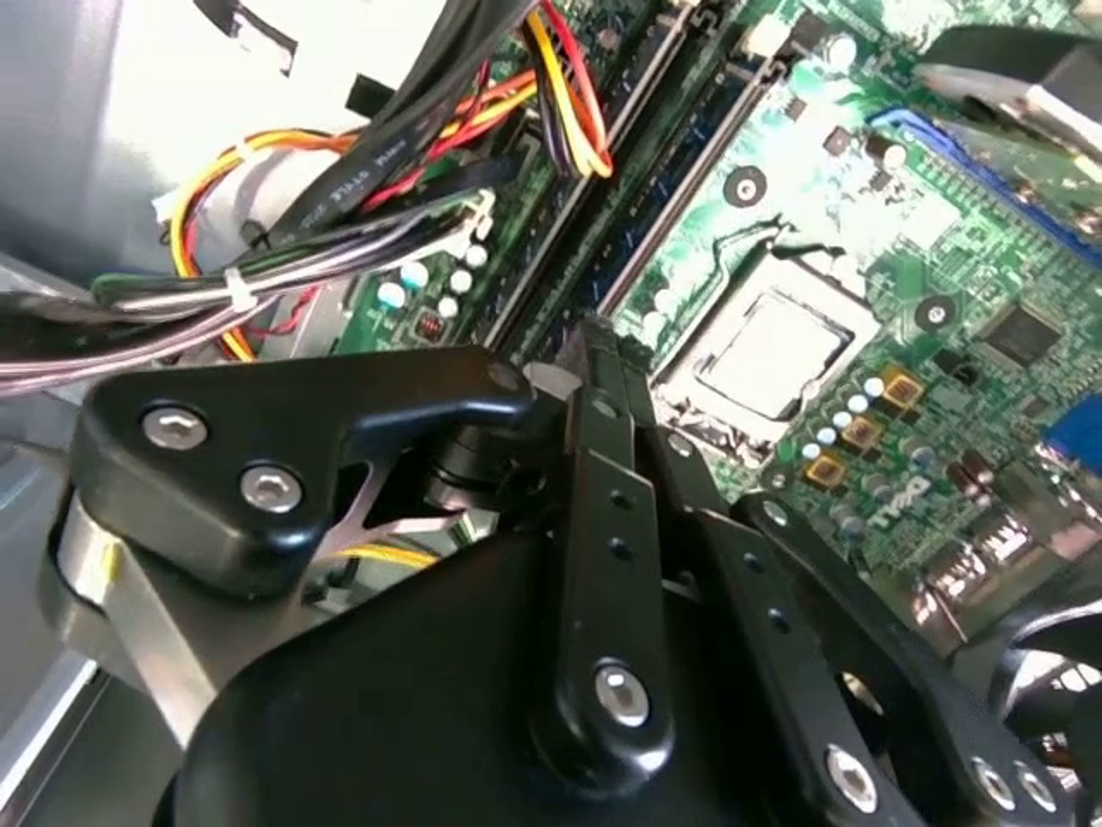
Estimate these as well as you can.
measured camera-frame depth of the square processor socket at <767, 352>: 20.9 cm
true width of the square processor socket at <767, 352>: 5.5 cm
